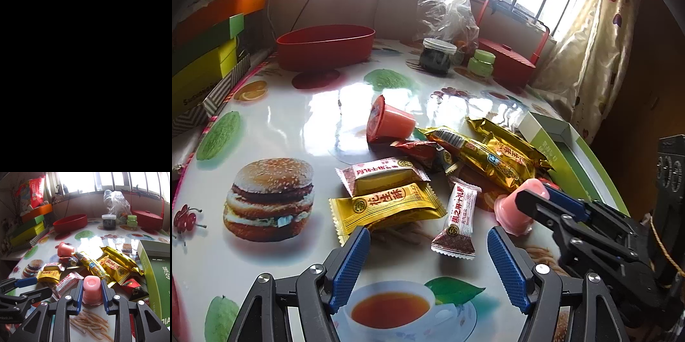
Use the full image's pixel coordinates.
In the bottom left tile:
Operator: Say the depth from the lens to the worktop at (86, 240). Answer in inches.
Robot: Roughly 11.7 in from the viewpoint.
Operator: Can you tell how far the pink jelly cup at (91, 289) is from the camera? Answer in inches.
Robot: The pink jelly cup at (91, 289) sits about 4.1 in away.
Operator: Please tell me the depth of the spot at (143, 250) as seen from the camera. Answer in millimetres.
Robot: Estimated at 147 mm.
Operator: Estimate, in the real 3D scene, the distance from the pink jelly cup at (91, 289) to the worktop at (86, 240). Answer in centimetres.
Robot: Around 22.2 cm, point to point.
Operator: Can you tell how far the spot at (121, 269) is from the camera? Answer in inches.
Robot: The camera is 5.7 in from the spot at (121, 269).
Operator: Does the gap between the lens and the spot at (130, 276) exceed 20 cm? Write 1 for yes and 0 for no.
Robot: 0
